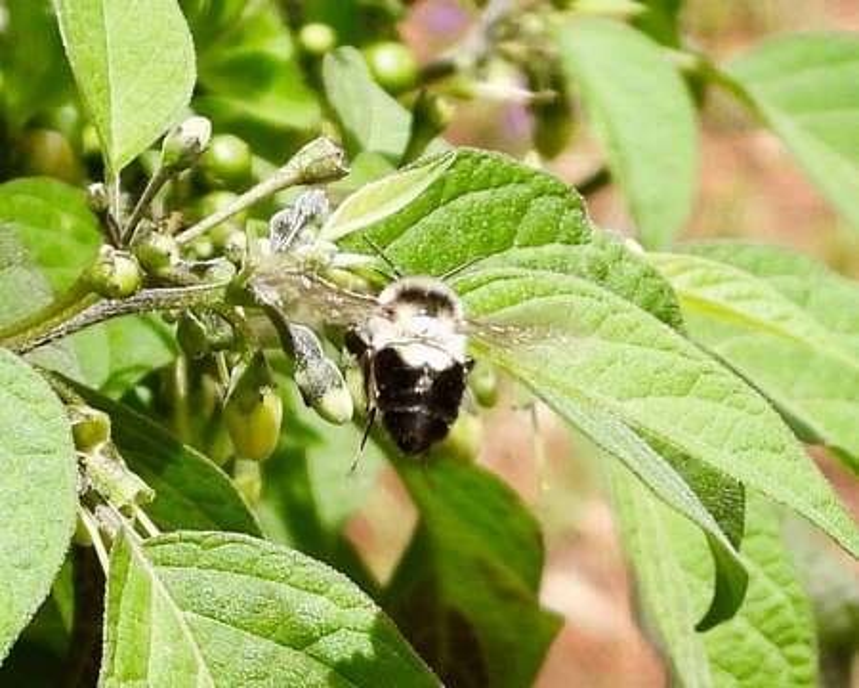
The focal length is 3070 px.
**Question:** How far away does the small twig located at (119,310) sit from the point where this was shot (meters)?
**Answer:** 0.270 meters

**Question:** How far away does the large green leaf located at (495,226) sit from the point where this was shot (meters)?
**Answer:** 0.290 meters

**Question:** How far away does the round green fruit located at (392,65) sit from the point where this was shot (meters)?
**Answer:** 0.356 meters

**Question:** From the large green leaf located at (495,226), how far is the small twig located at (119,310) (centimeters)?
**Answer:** 4.0 centimeters

